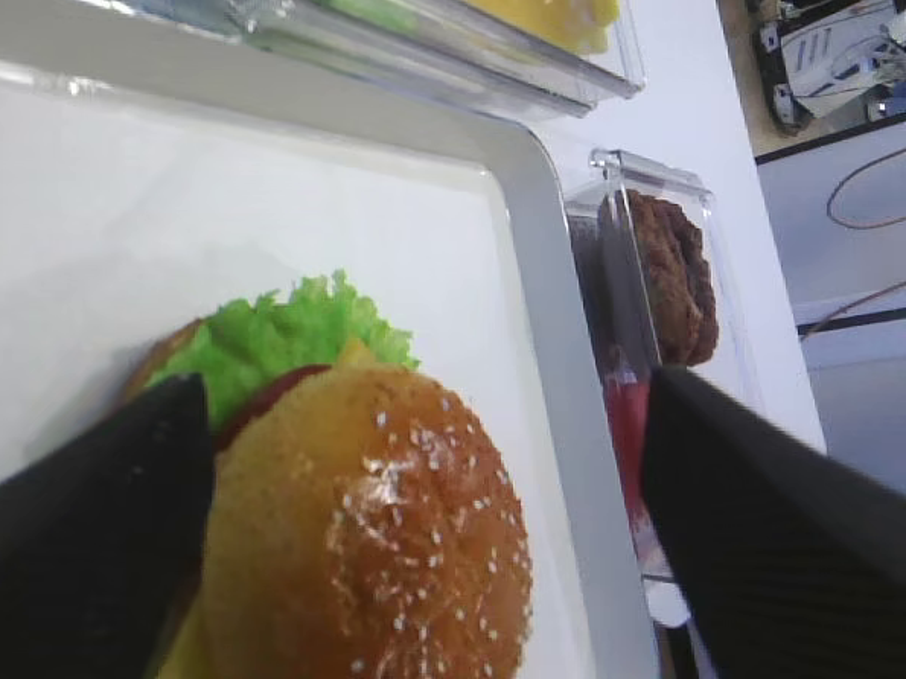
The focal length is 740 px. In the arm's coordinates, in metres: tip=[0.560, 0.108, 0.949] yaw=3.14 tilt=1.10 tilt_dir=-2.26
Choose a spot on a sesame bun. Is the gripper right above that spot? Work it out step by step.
Sesame bun: at (366, 541)
Where the gripper would land: (301, 469)
Offset right in the picture ≈ 0.009 m
Offset up in the picture ≈ -0.012 m
Picture right, in the arm's axes = (cos(yaw), sin(yaw)) = (cos(3.14), sin(3.14)) = (-1.000, 0.002)
Picture up, in the arm's axes = (-sin(yaw), cos(yaw)) = (-0.002, -1.000)
Move = offset right · picture right + offset up · picture up = 0.009 · (-1.000, 0.002) + (-0.012) · (-0.002, -1.000) = (-0.009, 0.012) m
Goal = tip + move = (0.560, 0.108) + (-0.009, 0.012) = (0.551, 0.120) m
Distance to move = √((-0.009)² + 0.012²) = 0.015 m
Lined up (within 0.02 m)? 0.015 < 0.02, so yes
